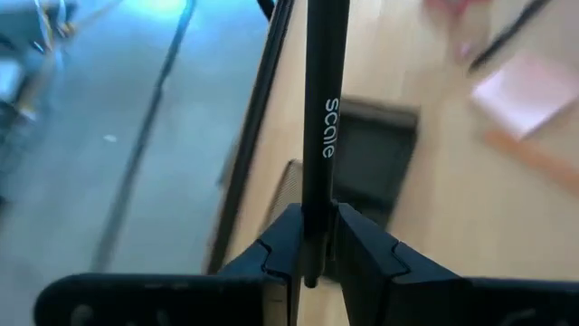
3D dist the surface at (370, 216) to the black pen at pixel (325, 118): 28.2 centimeters
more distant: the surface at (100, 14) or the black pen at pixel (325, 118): the surface at (100, 14)
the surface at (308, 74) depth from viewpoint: 8.2 centimeters
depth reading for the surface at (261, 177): 41.6 centimeters
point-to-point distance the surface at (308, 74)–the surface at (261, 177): 34.0 centimeters
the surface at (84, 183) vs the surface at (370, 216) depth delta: 147.0 centimeters
